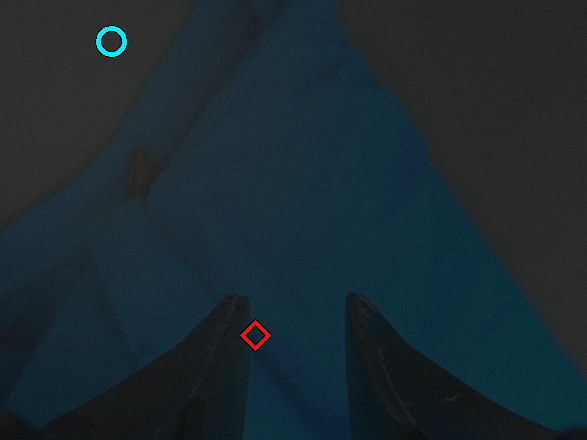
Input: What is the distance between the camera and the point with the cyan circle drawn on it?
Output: 218 mm
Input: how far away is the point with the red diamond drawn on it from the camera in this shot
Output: 259 mm
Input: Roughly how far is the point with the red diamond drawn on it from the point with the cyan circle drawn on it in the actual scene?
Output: 129 mm
